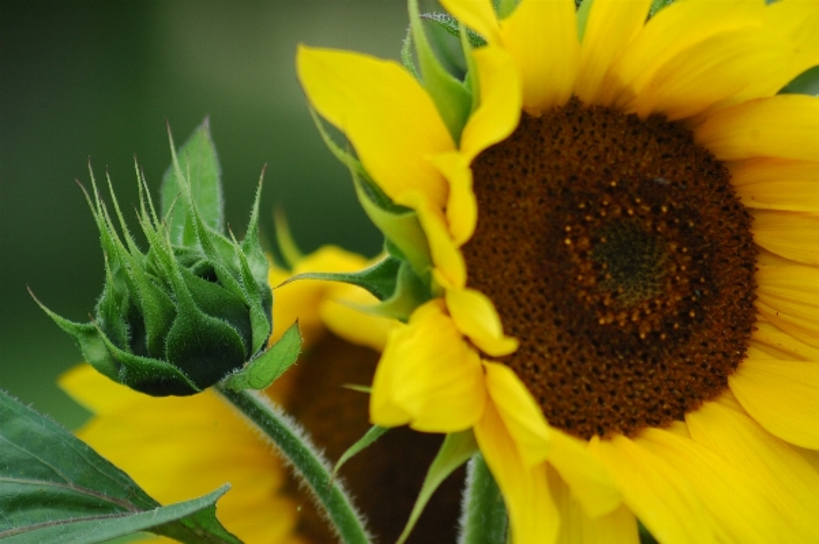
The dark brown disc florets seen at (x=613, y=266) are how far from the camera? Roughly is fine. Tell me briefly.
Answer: The depth is 546 millimetres.
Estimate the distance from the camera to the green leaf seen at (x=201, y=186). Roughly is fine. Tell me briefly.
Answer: I'd estimate 574 millimetres.
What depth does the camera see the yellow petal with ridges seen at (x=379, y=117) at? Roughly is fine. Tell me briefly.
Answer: That's 488 millimetres.
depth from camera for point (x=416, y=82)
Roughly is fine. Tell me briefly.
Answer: I'd say 490 millimetres.
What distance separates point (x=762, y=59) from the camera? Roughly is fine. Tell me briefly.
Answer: Roughly 517 millimetres.
